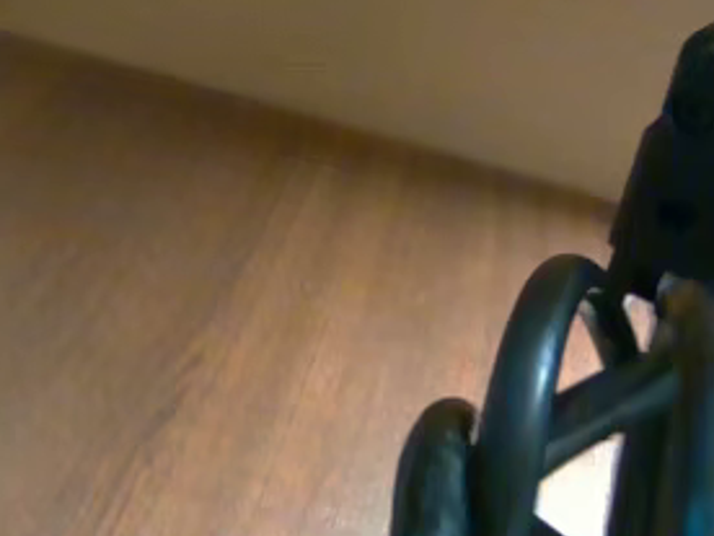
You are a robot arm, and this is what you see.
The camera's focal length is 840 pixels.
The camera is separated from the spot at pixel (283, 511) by 53.8 cm.
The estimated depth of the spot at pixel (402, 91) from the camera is 87.4 cm.
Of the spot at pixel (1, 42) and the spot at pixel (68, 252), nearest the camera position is the spot at pixel (68, 252).
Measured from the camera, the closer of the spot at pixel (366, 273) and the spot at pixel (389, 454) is the spot at pixel (389, 454).
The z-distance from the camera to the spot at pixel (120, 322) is 61.8 cm.
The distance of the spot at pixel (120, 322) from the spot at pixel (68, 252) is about 8.8 cm.
